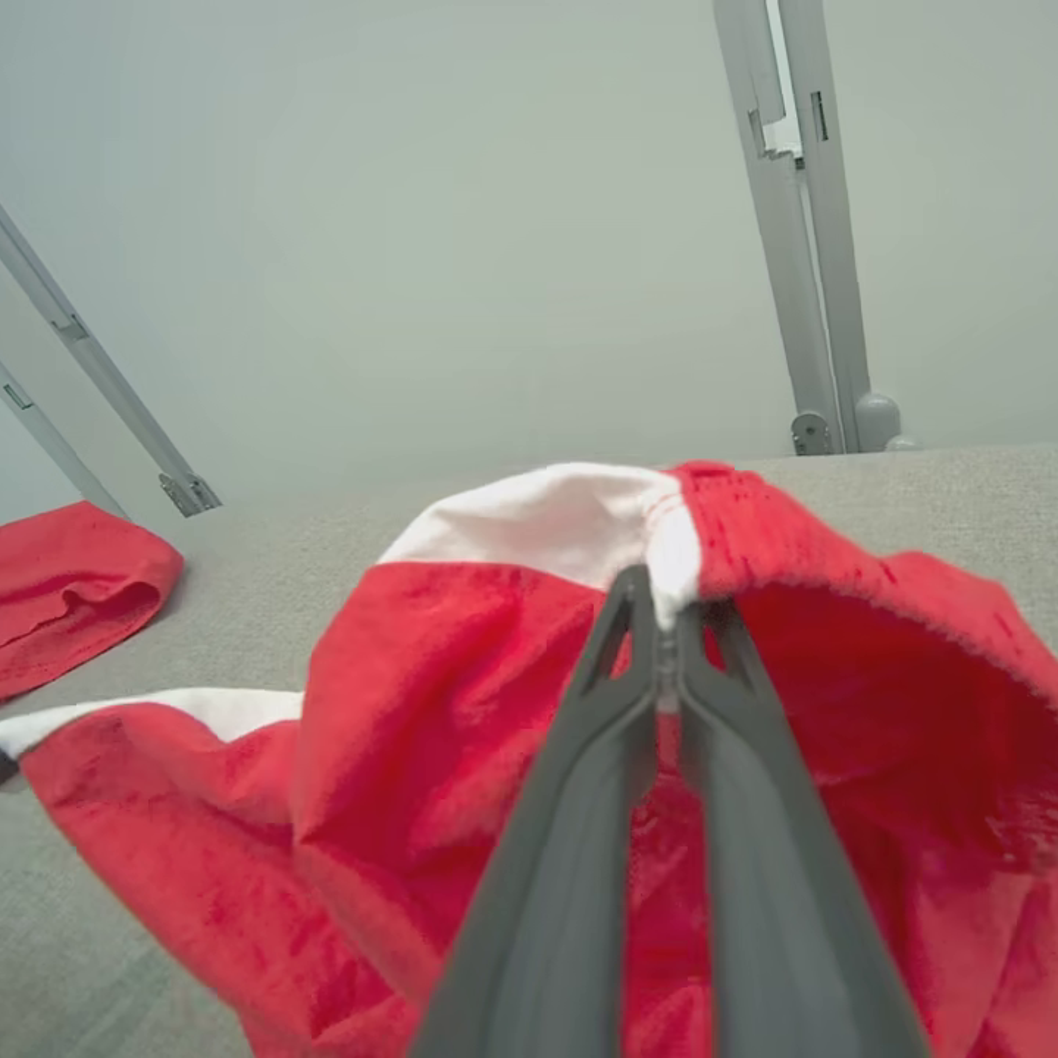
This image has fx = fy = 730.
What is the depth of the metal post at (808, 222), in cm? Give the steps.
Physical span ≈ 7.3 cm
Edge pixels: (761, 232), (850, 214)
Span in the image = √((850 - 761)² + (232 - 214)²) = 91 px
Distance from the camera = focal length × physical span / span in the image = 730 × 7.3 / 91 = 58.6 cm
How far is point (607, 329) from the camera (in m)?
0.718
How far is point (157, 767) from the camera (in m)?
0.191
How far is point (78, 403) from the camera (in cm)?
100.5
